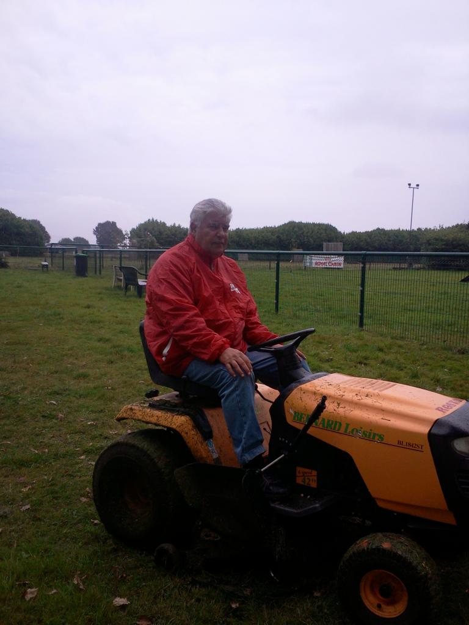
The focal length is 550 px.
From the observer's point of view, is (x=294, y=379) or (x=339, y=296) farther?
(x=339, y=296)

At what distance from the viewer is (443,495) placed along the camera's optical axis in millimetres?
2357

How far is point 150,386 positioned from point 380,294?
15.6 feet

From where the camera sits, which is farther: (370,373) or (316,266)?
(316,266)

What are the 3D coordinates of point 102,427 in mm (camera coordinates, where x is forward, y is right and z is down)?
(5070, -1218, 1065)

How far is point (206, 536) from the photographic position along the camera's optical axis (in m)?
3.26

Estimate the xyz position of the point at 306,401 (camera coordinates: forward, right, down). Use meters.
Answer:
(2.78, 0.36, 0.45)

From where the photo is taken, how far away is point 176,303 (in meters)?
3.01

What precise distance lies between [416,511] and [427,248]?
21.1 m

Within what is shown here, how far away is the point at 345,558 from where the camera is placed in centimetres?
242

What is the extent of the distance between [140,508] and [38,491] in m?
1.04

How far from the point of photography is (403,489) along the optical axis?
2445 mm

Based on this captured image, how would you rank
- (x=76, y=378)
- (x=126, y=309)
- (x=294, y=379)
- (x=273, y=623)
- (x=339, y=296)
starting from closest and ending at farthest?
(x=273, y=623) → (x=294, y=379) → (x=76, y=378) → (x=339, y=296) → (x=126, y=309)

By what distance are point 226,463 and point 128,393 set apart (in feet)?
10.9

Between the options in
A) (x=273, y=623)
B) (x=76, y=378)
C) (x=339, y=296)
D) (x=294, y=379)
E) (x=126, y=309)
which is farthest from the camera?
(x=126, y=309)

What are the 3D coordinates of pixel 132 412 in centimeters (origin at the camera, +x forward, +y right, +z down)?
(327, -61, 60)

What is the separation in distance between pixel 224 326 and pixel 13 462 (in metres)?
2.23

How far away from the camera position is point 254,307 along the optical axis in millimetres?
3791

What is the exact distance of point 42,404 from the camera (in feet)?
18.4

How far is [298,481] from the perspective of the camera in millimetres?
2785

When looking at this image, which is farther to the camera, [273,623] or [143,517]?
[143,517]

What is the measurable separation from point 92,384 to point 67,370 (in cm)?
79

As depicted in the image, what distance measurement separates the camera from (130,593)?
2.75 meters
